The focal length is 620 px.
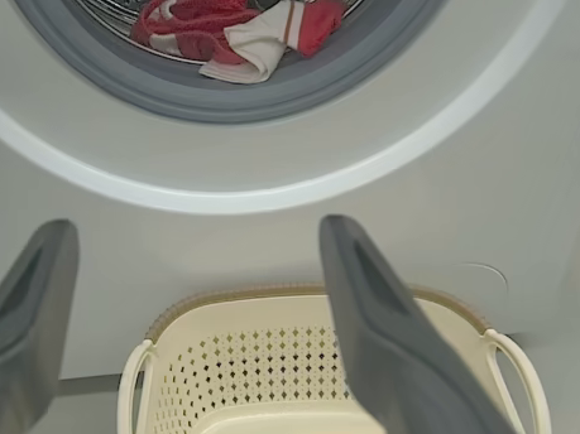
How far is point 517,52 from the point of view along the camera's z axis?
0.447m

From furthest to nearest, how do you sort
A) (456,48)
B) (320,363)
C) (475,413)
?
(320,363) > (456,48) > (475,413)

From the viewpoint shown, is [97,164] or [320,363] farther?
[320,363]

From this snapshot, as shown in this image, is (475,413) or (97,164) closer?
(475,413)

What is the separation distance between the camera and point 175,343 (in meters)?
0.509

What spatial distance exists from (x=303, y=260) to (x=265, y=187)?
0.241 ft

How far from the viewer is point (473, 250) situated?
55.5cm

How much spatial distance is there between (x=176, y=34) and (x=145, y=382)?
267 mm

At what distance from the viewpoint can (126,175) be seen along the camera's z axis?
1.544ft

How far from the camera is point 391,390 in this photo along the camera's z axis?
0.077m

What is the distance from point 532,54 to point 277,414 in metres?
0.365

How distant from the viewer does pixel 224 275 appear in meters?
0.529

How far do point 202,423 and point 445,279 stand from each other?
9.56 inches

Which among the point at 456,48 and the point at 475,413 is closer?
the point at 475,413

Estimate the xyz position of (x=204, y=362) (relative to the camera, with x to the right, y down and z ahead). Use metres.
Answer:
(-0.073, 0.123, 0.543)

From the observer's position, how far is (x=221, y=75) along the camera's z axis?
474mm

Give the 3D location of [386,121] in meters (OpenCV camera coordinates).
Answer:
(0.071, -0.071, 0.478)

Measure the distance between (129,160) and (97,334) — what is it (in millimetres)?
177

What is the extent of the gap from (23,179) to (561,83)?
391 mm

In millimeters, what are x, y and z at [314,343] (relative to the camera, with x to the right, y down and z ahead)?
(18, 106, 557)

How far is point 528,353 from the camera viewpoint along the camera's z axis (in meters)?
0.663

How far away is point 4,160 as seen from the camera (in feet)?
1.384

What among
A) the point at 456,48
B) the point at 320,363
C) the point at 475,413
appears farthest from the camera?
the point at 320,363
